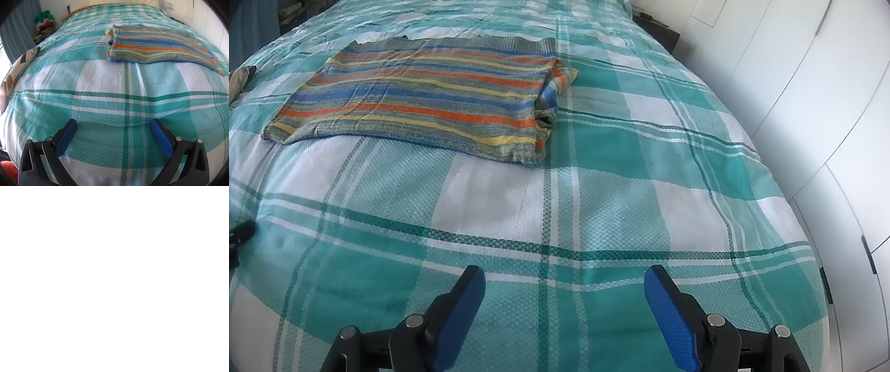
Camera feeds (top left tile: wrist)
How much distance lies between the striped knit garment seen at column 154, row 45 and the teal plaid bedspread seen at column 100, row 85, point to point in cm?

16 cm

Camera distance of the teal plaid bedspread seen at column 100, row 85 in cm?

12 cm

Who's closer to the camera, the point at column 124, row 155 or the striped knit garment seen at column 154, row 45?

the point at column 124, row 155

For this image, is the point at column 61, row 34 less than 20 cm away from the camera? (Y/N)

N

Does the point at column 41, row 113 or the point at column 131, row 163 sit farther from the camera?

the point at column 41, row 113

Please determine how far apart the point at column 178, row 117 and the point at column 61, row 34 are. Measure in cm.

82 cm

